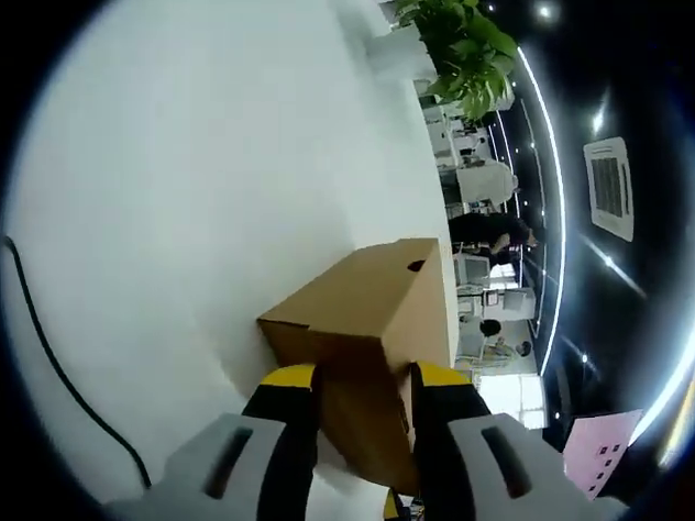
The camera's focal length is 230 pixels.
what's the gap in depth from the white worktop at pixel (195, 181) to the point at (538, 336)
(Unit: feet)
13.7 feet
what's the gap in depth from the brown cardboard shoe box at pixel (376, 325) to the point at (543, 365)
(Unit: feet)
11.6 feet
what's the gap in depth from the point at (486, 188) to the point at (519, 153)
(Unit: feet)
6.9 feet
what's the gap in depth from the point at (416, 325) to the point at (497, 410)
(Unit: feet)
10.7 feet
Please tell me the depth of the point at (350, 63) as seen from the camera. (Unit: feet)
1.0 feet
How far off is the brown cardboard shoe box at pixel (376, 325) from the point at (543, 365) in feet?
20.9 feet
